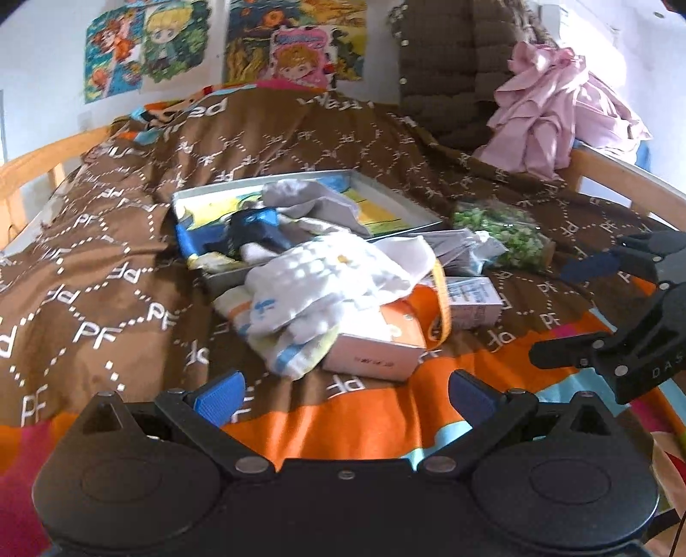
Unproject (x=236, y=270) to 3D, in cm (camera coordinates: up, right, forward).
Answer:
(2.6, -11.0, 30.5)

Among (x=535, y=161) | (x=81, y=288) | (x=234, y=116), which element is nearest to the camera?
(x=81, y=288)

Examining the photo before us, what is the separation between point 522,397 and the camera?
8.5 centimetres

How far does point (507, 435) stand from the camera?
0.221 feet

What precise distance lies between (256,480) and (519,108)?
78.9 centimetres

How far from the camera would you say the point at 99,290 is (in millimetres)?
227

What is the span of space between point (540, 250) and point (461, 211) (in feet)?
0.445

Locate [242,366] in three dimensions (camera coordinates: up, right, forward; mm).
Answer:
(-55, -83, 241)

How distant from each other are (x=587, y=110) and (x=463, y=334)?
644 millimetres

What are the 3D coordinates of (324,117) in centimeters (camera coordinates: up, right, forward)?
(42.9, -5.5, 68.4)

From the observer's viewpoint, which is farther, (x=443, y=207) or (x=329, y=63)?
(x=329, y=63)

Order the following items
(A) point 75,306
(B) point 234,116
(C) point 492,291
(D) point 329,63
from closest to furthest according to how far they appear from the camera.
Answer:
(A) point 75,306 → (C) point 492,291 → (B) point 234,116 → (D) point 329,63

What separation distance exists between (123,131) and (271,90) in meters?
0.475

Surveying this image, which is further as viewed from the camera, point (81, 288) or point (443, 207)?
point (443, 207)

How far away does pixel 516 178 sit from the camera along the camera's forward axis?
1.749ft

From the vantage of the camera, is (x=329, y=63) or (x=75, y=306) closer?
(x=75, y=306)

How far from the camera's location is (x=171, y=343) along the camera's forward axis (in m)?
0.235

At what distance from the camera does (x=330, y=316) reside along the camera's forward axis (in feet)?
0.745

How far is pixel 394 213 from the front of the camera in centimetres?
54.2

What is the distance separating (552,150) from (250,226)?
604 mm

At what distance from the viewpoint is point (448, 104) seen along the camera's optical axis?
30.33 inches

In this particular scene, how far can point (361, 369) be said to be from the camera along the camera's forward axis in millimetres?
262

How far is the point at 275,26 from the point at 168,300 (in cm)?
112.5
